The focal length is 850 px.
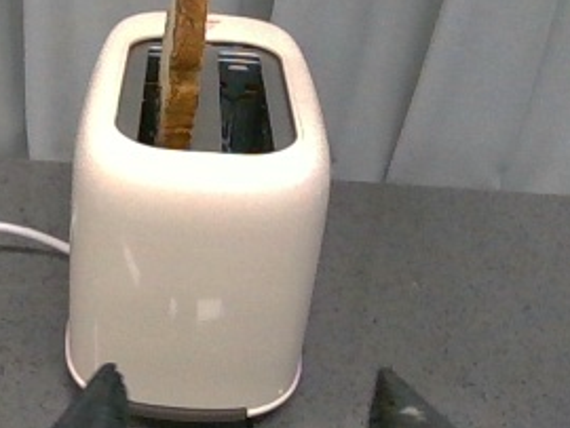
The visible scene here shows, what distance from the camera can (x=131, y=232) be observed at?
400 mm

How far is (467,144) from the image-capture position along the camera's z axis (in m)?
0.737

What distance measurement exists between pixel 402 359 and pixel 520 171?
0.274m

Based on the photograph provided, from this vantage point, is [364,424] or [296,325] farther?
[364,424]

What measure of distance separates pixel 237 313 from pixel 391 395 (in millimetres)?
334

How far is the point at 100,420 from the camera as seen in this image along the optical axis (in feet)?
0.273

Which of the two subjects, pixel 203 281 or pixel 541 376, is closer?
pixel 203 281

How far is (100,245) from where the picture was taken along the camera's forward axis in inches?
16.12

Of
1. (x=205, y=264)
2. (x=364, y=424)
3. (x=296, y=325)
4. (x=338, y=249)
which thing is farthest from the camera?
(x=338, y=249)

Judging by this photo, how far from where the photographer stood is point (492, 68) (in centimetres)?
69.9

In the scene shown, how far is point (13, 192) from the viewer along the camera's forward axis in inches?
26.04

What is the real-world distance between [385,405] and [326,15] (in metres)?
0.603

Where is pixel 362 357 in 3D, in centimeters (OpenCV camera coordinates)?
(4.8, 9.2, 55.0)

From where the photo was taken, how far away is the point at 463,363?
22.13 inches

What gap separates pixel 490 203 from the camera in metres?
0.751

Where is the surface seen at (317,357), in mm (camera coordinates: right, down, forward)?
(20, 92, 543)

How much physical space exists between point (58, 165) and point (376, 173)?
277 mm

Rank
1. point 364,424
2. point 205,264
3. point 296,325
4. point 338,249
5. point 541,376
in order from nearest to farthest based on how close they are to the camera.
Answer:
point 205,264, point 296,325, point 364,424, point 541,376, point 338,249

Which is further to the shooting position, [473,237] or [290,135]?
[473,237]

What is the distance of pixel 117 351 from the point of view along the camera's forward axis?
43.8 centimetres

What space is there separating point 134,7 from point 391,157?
25.4 cm

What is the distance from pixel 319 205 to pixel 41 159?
378 mm

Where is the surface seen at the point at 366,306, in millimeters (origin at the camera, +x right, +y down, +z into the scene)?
(55, 65, 598)
